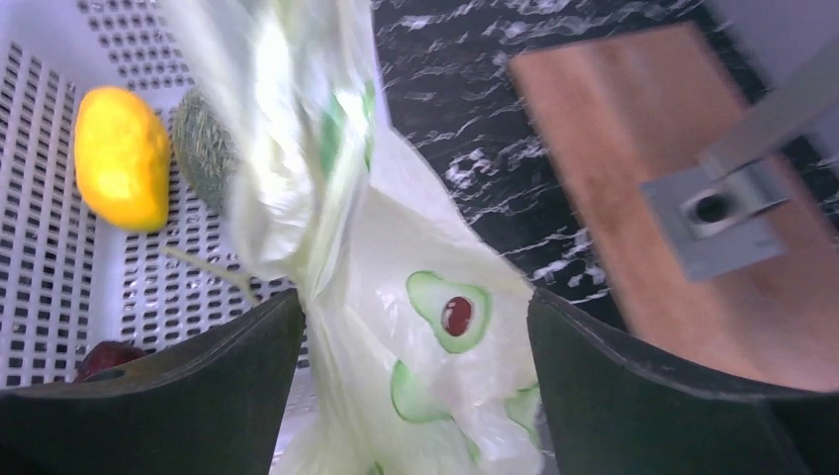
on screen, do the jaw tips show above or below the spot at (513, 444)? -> In the photo, the jaw tips are above the spot at (513, 444).
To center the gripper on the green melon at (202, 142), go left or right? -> Left!
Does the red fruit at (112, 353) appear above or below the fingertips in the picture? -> In the picture, the red fruit at (112, 353) is below the fingertips.
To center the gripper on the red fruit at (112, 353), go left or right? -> Left!
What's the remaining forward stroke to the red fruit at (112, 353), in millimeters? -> Around 43 millimeters to go.
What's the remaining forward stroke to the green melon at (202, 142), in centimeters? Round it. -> About 13 centimeters, forward only.
